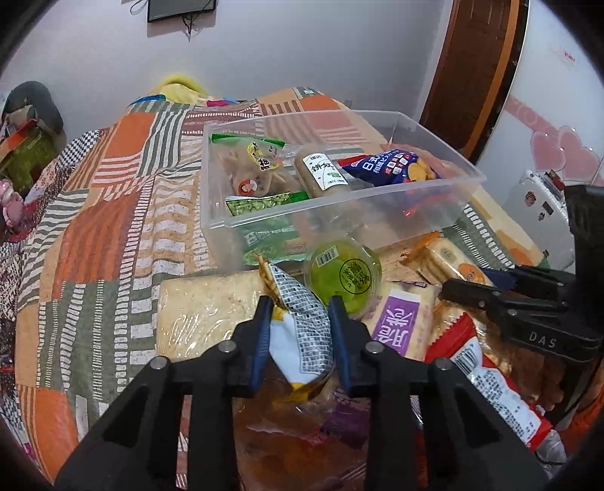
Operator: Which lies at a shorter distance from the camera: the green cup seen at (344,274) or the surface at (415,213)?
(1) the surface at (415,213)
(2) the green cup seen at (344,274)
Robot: 2
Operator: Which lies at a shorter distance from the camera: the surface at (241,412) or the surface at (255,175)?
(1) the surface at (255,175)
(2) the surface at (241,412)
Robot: 2
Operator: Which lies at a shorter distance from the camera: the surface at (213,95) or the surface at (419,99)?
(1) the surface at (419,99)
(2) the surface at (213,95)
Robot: 2
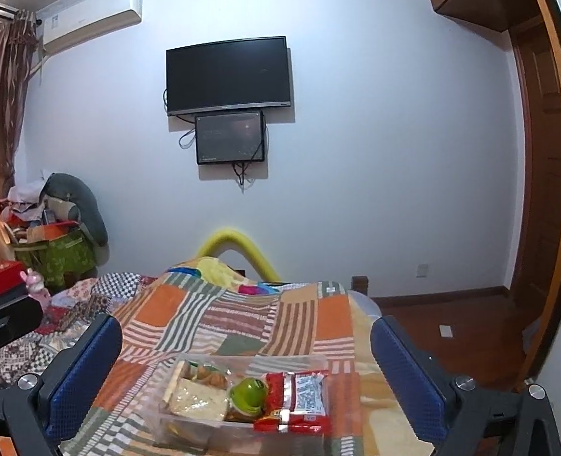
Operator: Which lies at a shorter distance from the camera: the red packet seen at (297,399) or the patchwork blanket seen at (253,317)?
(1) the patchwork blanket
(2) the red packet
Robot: 2
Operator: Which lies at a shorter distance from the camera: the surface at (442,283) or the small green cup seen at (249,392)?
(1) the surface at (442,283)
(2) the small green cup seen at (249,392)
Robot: 2
